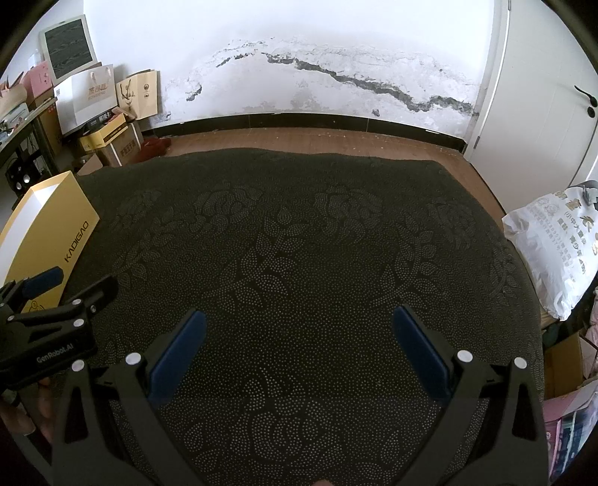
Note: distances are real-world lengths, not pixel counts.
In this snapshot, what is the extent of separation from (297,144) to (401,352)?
127.0cm

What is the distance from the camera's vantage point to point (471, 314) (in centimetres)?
19.7

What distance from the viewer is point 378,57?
976 mm

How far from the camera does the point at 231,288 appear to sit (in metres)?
0.219

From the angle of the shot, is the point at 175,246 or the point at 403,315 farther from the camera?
the point at 175,246

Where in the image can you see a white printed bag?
(553,247)

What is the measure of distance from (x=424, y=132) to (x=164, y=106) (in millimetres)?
1854

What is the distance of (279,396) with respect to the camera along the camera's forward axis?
158 mm

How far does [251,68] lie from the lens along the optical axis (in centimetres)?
106.5

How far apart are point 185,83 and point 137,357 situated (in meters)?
1.658

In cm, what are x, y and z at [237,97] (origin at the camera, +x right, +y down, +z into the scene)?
(-41.2, -94.8, 121.4)

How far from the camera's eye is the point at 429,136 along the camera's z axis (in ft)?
4.402

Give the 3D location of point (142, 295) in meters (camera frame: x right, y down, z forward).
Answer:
(-0.177, 0.057, 0.206)

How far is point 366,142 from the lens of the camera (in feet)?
4.231

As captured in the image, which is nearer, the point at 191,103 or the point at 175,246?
the point at 175,246

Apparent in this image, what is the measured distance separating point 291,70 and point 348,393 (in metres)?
1.494

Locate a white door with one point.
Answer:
[541,93]

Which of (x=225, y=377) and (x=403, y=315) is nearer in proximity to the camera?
(x=403, y=315)

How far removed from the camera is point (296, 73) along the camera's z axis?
3.616 feet
